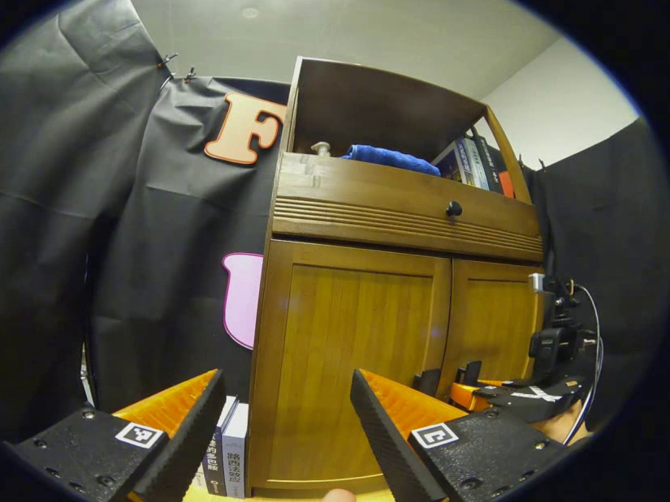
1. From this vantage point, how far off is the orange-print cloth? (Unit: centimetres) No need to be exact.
Orange-print cloth not found
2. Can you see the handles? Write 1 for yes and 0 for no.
1
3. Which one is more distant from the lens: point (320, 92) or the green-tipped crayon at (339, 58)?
Can't see any green-tipped crayon
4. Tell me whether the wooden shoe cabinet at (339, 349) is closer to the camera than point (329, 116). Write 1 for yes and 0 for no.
1
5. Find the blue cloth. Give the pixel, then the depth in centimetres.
(393, 159), 40 cm
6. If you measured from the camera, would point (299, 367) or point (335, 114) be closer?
Point (299, 367)
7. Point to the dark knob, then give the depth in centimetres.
(454, 210), 36 cm
